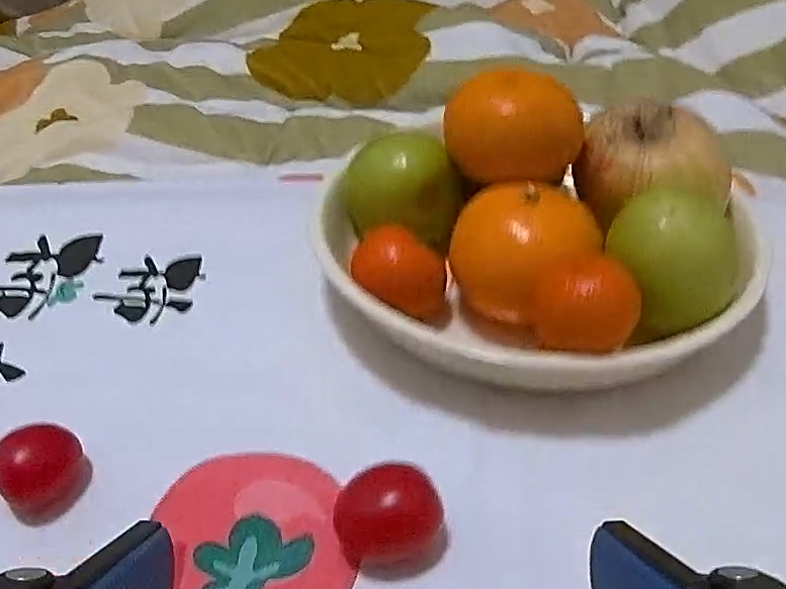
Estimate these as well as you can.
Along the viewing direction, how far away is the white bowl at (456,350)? roughly 25.1 cm
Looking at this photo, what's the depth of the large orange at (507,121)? roughly 28.5 cm
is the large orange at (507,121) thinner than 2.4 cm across no
